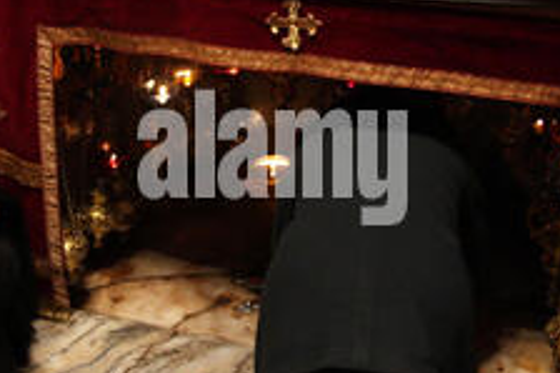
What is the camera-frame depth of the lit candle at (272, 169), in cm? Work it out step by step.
Edges: (256, 167), (293, 167)
True span across the view ≈ 15.9 cm
Span in the image = 293 - 256 = 37 px
Focal length ≈ 870 px
Distance = focal length × true span / span in the image = 870 × 15.9 / 37 = 373.9 cm
